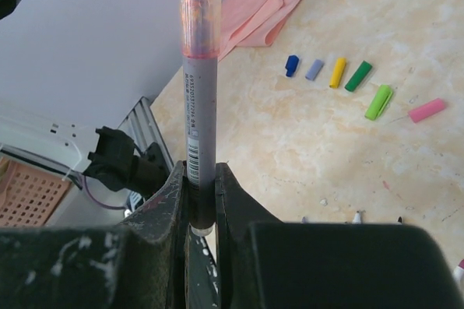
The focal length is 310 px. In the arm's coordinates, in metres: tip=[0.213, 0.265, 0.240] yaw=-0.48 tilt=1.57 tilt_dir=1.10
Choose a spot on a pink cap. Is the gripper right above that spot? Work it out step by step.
Pink cap: at (437, 106)
Where the gripper would land: (374, 263)
Error right in the image ~ 0.108 m
Error up in the image ~ 0.123 m
Image right, in the arm's axes = (cos(yaw), sin(yaw)) = (cos(-0.48), sin(-0.48)) = (0.887, -0.462)
Image up, in the arm's axes = (-sin(yaw), cos(yaw)) = (0.462, 0.887)
Move = error right * image right + error up * image up = 0.108 * (0.887, -0.462) + 0.123 * (0.462, 0.887) = (0.153, 0.059) m
New position = tip + move = (0.213, 0.265) + (0.153, 0.059) = (0.366, 0.324) m
Length of the move = sqrt(0.153**2 + 0.059**2) = 0.164 m
Lined up (within 0.02 m)? 0.164 >= 0.02, so no
